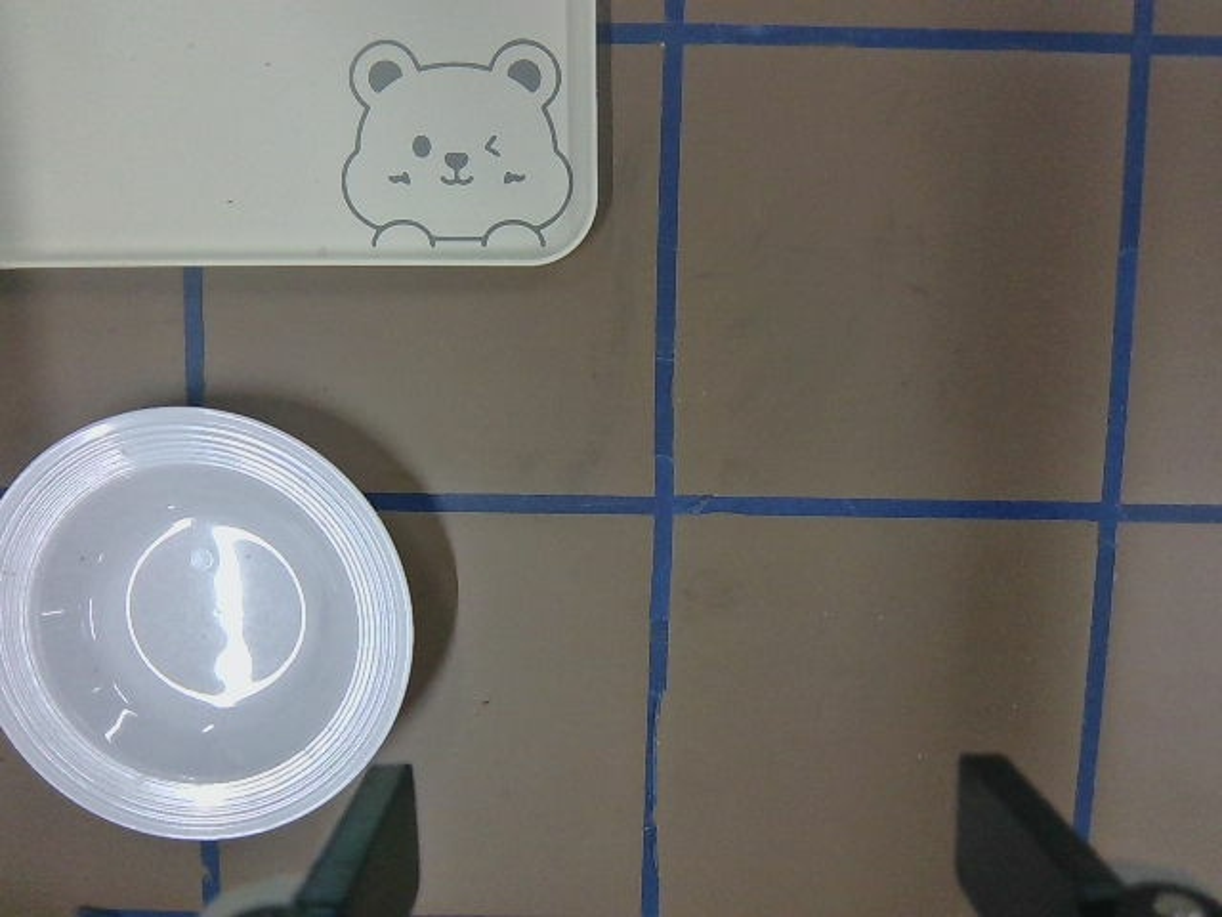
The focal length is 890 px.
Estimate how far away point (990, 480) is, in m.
0.472
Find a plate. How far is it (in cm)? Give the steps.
Location: (205, 602)
Endpoints: (206, 411), (206, 837)
Apparent size = 837 − 411 = 426 px
Physical size ≈ 22.5 cm
Depth = focal length × physical size ÷ apparent size = 890 × 22.5 ÷ 426 = 47.0 cm
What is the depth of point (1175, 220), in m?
0.456
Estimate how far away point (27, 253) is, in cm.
45.3
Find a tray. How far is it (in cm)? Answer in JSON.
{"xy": [180, 132], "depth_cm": 44.6}
